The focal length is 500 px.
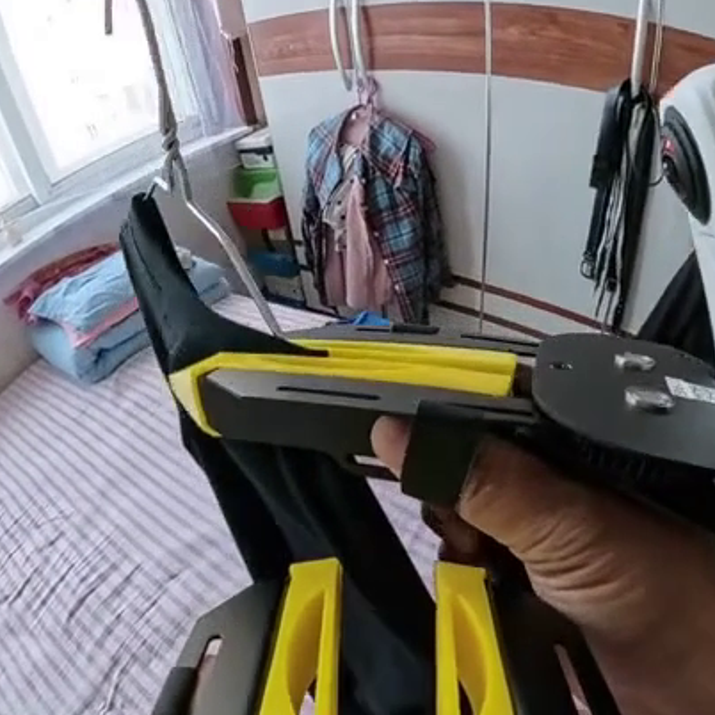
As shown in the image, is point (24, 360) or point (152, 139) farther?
point (152, 139)

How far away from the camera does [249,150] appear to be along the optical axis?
2618 mm

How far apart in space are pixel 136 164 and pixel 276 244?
32.93 inches

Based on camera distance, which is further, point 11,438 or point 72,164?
point 72,164

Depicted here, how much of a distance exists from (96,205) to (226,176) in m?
0.754

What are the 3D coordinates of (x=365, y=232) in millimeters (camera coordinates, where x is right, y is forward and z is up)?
(30, 2041, 500)

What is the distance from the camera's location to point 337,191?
81.97 inches

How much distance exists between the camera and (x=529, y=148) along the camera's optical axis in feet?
5.662

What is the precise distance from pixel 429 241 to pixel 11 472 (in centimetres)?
176.3

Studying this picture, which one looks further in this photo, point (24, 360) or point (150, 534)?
point (24, 360)

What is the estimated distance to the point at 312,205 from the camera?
2216 mm

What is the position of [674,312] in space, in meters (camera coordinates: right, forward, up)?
(1.027, 1.527, 0.229)

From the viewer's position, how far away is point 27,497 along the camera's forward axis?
51.49 inches

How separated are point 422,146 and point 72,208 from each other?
1466mm

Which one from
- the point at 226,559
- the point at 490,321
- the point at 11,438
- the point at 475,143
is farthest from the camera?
the point at 490,321

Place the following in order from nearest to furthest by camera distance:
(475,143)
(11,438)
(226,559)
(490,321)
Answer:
(226,559) < (11,438) < (475,143) < (490,321)

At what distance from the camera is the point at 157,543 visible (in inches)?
43.85

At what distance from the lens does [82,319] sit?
1.641 metres

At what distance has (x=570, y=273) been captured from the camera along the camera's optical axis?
6.224 feet

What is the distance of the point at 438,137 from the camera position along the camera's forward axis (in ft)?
6.313

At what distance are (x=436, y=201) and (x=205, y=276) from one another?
0.945 m

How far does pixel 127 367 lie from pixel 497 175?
1485 mm

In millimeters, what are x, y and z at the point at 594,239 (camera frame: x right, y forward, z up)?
(821, 1742, 475)
